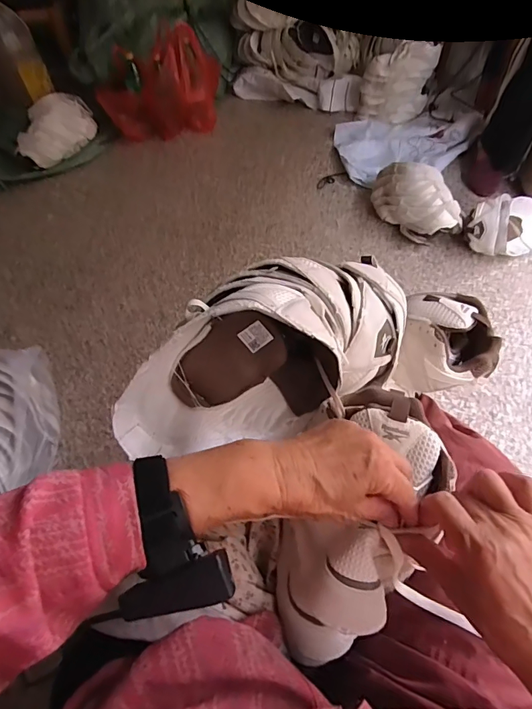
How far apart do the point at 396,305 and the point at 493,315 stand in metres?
0.67

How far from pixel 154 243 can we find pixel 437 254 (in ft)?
2.58

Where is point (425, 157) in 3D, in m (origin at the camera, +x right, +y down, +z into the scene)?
(0.502, -0.620, 1.321)

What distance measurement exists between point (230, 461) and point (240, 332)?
0.482 ft

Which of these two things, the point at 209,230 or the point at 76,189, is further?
the point at 76,189

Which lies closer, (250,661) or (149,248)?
(250,661)

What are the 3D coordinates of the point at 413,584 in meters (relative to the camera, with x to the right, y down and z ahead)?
(0.134, 0.209, 0.383)

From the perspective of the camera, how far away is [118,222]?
1277 millimetres

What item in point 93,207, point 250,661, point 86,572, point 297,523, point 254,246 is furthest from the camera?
point 93,207

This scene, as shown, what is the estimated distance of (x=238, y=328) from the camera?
0.39m

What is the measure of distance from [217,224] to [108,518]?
1.10m

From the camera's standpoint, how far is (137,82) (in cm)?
141.7

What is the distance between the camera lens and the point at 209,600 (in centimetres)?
26.9

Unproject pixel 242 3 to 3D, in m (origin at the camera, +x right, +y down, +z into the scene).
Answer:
(-0.085, -1.259, 1.509)

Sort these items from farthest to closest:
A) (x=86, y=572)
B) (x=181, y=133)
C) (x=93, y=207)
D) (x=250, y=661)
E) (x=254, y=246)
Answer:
(x=181, y=133) → (x=93, y=207) → (x=254, y=246) → (x=250, y=661) → (x=86, y=572)

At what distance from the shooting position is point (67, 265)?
1.15 metres

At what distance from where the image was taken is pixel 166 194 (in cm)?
134.2

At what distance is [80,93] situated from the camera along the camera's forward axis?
1666 millimetres

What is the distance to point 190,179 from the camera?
1369 mm

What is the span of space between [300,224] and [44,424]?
0.84m

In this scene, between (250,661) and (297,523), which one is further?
(297,523)

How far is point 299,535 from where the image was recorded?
37.8cm

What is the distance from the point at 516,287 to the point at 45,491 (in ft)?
3.71
